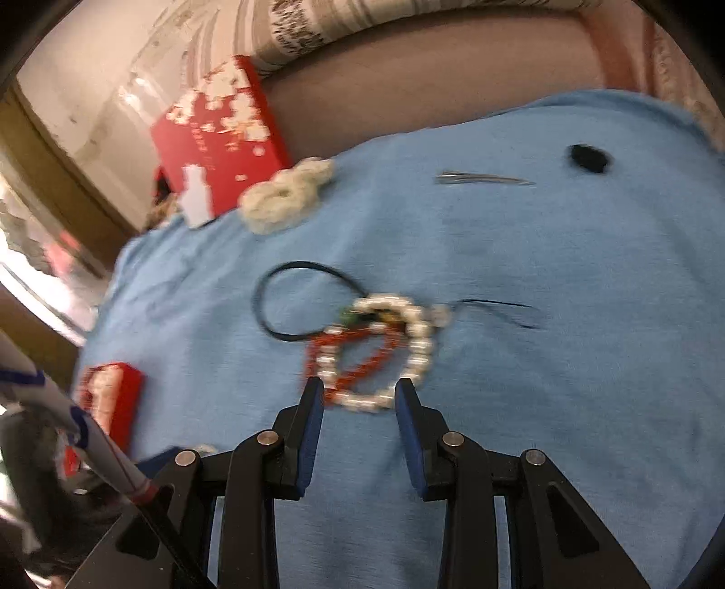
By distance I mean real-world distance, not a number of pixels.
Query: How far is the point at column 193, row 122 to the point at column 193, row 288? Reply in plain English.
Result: roughly 27.8 cm
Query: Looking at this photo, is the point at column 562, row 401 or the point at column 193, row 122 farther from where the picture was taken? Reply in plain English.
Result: The point at column 193, row 122 is further.
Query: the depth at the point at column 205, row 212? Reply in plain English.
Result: I'd say 41.5 cm.
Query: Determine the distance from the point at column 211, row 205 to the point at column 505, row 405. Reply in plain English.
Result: 49.0 cm
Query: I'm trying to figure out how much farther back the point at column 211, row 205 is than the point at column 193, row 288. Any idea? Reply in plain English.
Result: Just about 9.7 cm.
